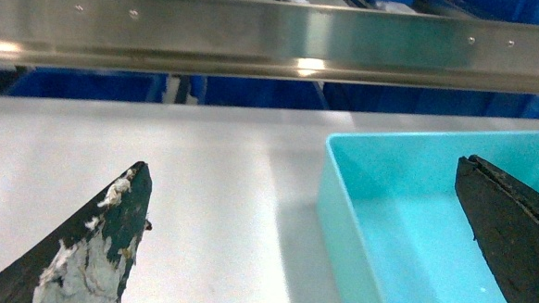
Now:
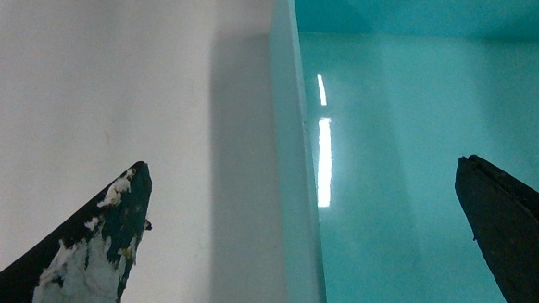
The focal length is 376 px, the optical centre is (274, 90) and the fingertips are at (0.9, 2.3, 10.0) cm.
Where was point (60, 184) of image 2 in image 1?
out of view
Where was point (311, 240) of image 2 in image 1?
out of view
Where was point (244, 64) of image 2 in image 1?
[301, 227]
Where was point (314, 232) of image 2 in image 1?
out of view
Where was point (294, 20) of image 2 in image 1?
[345, 188]
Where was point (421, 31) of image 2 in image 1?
[421, 191]
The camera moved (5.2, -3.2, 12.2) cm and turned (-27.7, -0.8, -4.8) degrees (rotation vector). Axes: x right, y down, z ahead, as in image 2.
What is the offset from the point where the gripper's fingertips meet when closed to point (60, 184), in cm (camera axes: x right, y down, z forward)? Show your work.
Same point in image 1: out of view, so can't triangulate
Estimated depth ≈ 22.4 cm
Right of the camera ≈ -12.9 cm
Down from the camera ≈ 5.7 cm
Offset = (right, down, depth) − fingertips = (-12.9, 5.7, 22.4) − (0.9, 2.3, 10.0) = (-13.8, 3.4, 12.4) cm
Between the fingers? no
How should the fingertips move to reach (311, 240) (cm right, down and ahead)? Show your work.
Same point in image 1: out of view, so can't triangulate
Estimated depth ≈ 14.9 cm
Right of the camera = (x − centre x) × depth / focal length = (311 − 274) × 14.9 / 376 = 1.5 cm
Down from the camera = (y − centre y) × depth / focal length = (240 − 90) × 14.9 / 376 = 5.9 cm
Offset = (right, down, depth) − fingertips = (1.5, 5.9, 14.9) − (0.9, 2.3, 10.0) = (0.6, 3.6, 4.9) cm
Between the fingers? no
